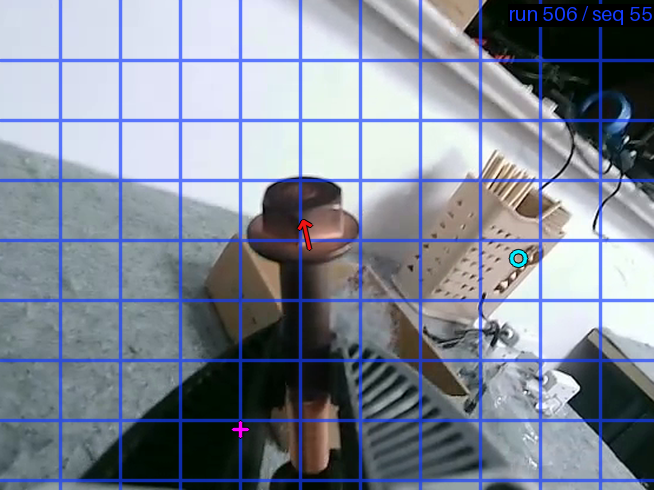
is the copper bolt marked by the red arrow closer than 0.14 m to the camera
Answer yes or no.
Yes.
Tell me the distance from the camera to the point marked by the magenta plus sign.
0.094 m.
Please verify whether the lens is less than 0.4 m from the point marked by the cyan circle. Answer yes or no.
No.
